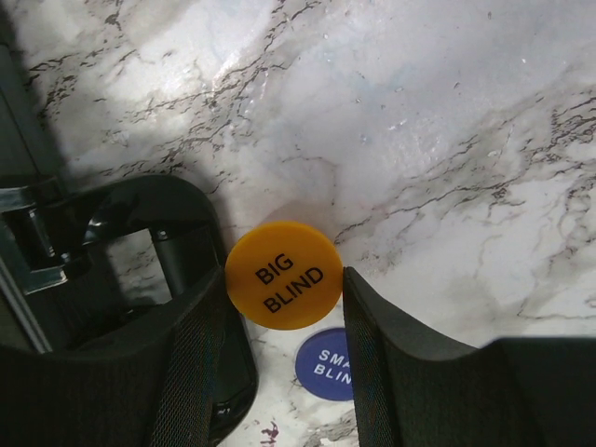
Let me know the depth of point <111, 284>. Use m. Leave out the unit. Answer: 0.170
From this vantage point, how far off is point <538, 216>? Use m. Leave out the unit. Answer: 0.157
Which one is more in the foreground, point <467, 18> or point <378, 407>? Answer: point <378, 407>
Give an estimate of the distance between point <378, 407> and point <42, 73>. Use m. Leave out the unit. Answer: 0.164
